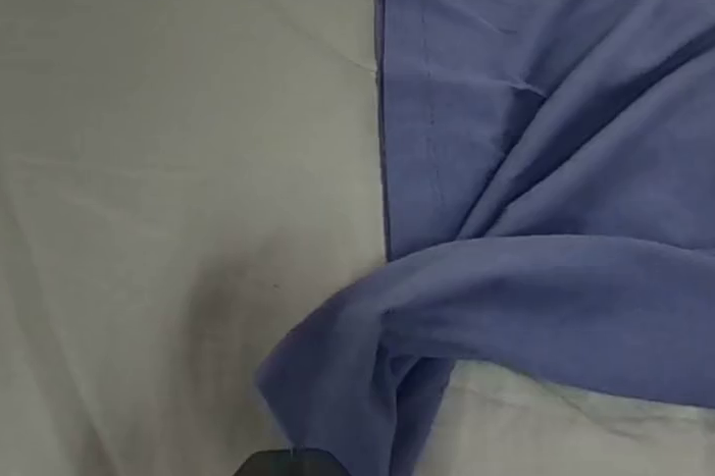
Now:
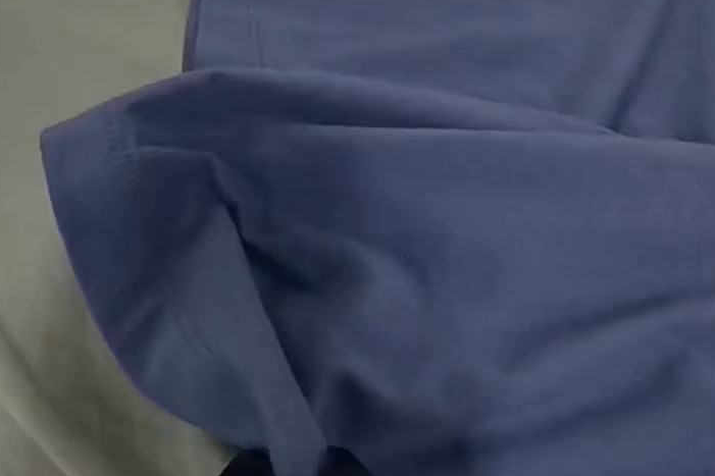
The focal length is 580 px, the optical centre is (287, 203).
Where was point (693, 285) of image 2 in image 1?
[635, 36]
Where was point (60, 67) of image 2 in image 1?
out of view
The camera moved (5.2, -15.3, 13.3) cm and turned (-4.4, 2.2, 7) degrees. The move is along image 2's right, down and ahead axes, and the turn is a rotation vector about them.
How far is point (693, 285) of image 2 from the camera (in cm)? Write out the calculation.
Same point in image 1: (635, 36)
Lens distortion: too large to triangulate
Depth ≈ 13.2 cm
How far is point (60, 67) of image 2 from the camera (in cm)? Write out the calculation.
Same point in image 1: out of view, so can't triangulate
Depth ≈ 18.2 cm
